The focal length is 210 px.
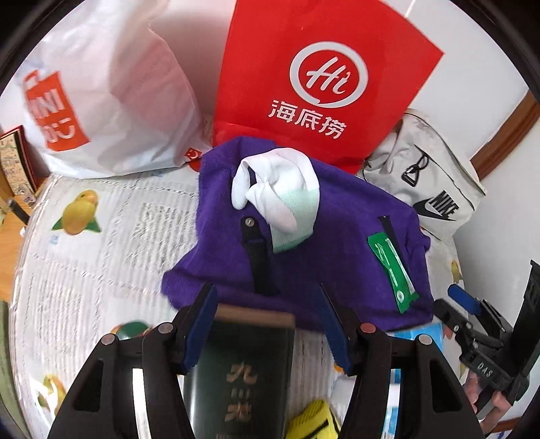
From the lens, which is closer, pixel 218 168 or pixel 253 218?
pixel 218 168

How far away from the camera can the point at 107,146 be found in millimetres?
146

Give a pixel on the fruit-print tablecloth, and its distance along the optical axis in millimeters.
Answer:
(101, 253), 175 millimeters

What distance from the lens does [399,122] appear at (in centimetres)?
26.0

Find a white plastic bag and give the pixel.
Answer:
[111, 101]

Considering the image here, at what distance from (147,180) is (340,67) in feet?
0.863

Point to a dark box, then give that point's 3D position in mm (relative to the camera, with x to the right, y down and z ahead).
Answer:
(242, 364), at (-16, 90, 123)

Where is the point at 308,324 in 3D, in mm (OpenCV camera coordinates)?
(40, 86, 183)

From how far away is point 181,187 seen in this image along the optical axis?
0.237 meters

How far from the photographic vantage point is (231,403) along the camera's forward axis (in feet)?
0.351

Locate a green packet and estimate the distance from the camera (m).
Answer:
(390, 269), 0.267 m

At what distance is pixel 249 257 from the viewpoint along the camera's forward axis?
0.711ft

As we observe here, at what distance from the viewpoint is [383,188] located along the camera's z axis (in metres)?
0.317

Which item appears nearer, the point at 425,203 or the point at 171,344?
the point at 171,344

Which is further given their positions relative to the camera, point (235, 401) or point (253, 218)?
point (253, 218)

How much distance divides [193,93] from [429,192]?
0.400m

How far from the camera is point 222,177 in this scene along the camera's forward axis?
0.217 meters

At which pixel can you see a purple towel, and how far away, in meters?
(320, 269), 0.239 meters

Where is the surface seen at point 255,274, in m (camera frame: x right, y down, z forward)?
(-0.012, 0.040, 0.211)

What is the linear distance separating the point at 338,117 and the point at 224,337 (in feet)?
0.845

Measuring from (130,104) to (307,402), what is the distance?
34.0 cm

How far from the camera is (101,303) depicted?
15.5cm

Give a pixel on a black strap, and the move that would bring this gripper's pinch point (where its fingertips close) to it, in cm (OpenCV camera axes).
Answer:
(257, 260), offset (-0.9, -0.7, 8.8)
